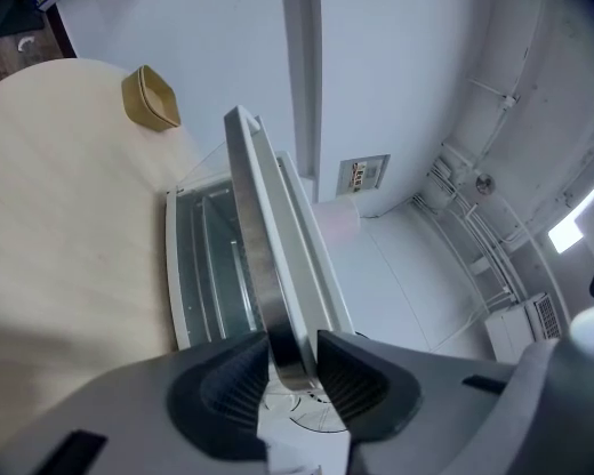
What's the depth of the long handle @ [259, 256] in this frame?
Options: 0.39 m | 0.11 m | 0.25 m | 0.16 m
Answer:
0.11 m
Can you tell how far point [281, 396] is from the camera?
Options: 0.15 m | 0.23 m
Answer:
0.15 m
Find the distance between point [281, 396] and the long handle @ [259, 256].
Options: 0.17 m | 0.24 m | 0.09 m | 0.12 m
Answer:
0.17 m
Is the camera more than 0.31 m away from point [324, 249]?
Options: Yes | No
Answer:
No
For my depth test, please say which of point [366, 304] and point [353, 137] is the farther object.
Options: point [353, 137] | point [366, 304]
Answer:
point [366, 304]
is point [390, 144] more distant from the lens than point [446, 202]
Options: Yes | No
Answer:
No
distance camera point [427, 241]
Options: 0.58 m | 1.86 m | 1.04 m | 3.32 m
Answer:
1.86 m
Using depth, how far is point [366, 304] from point [427, 241]?
Options: 0.54 m | 1.17 m | 0.36 m | 0.79 m
Answer:
1.17 m
